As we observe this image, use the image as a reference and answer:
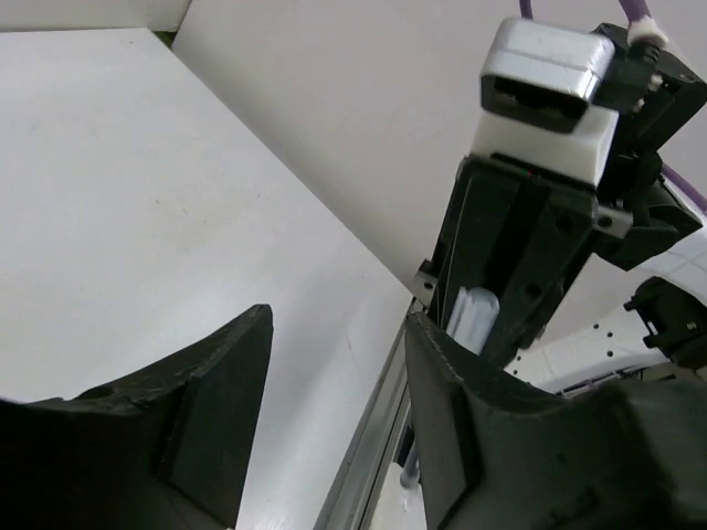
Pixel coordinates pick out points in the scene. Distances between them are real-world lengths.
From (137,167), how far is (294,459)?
1.413 feet

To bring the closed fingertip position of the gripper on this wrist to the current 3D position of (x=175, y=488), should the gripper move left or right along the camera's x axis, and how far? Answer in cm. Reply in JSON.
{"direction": "left", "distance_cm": 2.4}

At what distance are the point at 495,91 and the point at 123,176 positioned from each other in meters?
0.527

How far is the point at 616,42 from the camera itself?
0.160m

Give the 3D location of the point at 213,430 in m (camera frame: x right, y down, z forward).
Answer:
(-0.029, 0.033, 0.090)

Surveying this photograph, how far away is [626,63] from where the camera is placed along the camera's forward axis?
15.5 cm

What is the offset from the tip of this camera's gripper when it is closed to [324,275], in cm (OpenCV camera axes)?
(-4.2, -0.6, 56.3)

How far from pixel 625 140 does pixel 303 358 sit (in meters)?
0.454

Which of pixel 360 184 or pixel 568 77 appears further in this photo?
pixel 360 184

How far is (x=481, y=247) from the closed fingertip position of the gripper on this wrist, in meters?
0.086

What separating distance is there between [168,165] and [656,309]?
0.645m

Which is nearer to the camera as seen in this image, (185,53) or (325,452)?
(325,452)

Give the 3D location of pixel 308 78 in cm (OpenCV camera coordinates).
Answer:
(-8.0, -34.0, 77.3)

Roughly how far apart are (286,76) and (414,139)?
26.1 centimetres

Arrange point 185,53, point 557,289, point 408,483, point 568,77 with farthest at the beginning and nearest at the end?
point 185,53
point 408,483
point 557,289
point 568,77

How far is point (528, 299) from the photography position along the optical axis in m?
0.196

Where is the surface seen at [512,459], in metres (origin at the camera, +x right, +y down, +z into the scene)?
(0.019, 0.023, 0.053)

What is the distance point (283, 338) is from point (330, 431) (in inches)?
5.31

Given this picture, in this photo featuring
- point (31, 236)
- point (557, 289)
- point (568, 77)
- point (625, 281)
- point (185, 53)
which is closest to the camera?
point (568, 77)

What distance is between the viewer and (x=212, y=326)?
0.515m

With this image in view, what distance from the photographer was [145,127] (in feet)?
2.077

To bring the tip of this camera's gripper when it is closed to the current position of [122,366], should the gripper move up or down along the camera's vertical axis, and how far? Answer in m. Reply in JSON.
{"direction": "down", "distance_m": 0.081}

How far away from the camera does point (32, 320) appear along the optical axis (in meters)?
0.401

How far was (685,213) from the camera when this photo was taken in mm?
286

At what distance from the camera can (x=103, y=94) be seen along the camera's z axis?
0.615 meters

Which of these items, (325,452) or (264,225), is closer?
(325,452)

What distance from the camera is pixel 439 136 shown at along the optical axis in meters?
0.741
